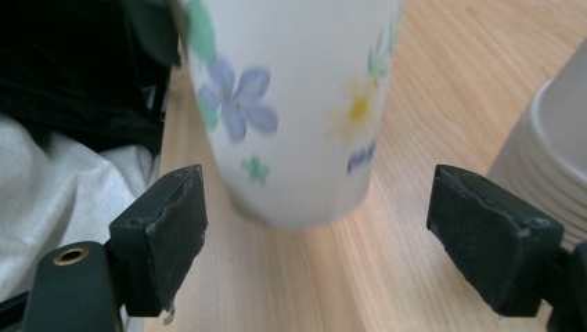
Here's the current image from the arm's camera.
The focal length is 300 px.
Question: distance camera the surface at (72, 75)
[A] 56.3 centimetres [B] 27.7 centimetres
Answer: [B]

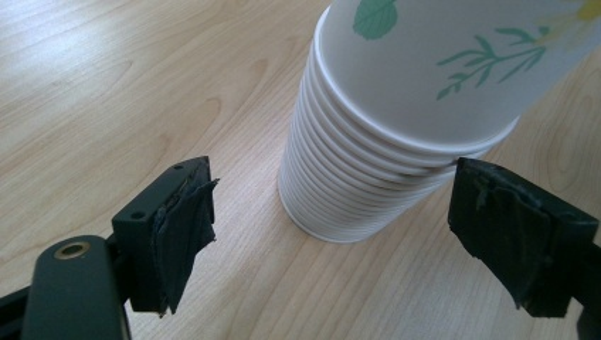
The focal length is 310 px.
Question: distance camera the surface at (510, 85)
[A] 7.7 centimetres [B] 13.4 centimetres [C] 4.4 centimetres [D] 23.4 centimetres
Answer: [A]

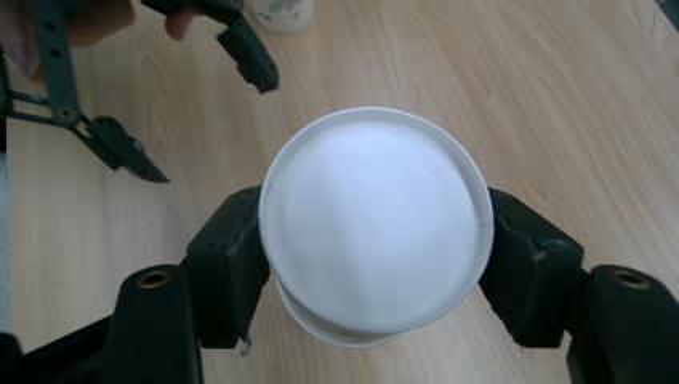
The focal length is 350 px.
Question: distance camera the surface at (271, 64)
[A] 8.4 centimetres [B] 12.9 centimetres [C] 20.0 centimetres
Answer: [C]

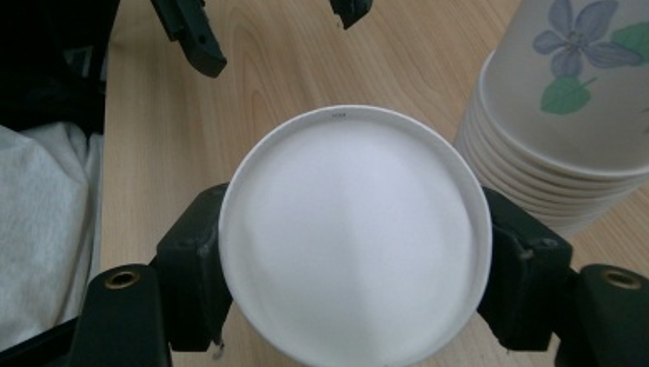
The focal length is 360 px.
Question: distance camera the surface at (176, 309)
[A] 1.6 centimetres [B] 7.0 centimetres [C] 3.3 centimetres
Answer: [B]

